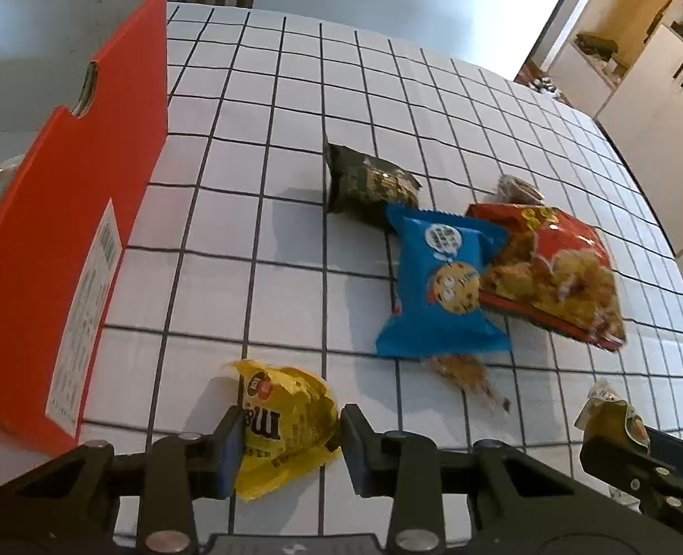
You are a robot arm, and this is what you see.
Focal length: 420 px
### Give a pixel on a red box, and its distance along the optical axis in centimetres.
(70, 253), 12.6 centimeters

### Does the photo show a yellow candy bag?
yes

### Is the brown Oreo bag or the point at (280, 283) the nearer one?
not in frame

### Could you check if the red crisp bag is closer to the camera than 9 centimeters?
no

